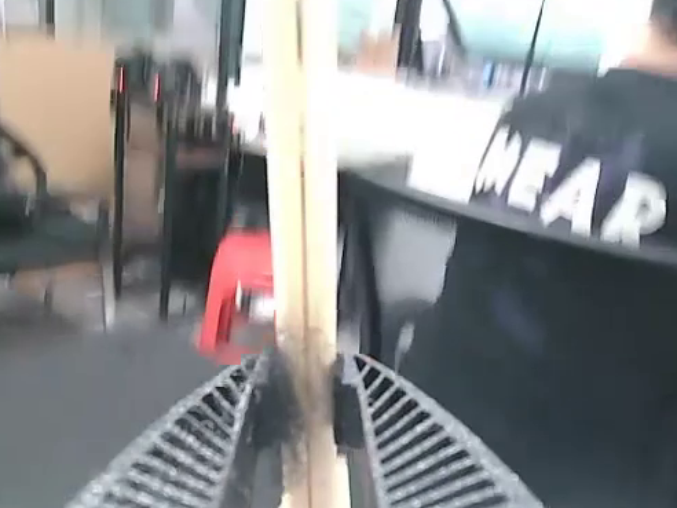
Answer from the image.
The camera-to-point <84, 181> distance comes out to 189 cm.
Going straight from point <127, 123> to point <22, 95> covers 27 cm.
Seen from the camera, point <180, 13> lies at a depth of 251 cm.
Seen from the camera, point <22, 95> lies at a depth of 172 cm.
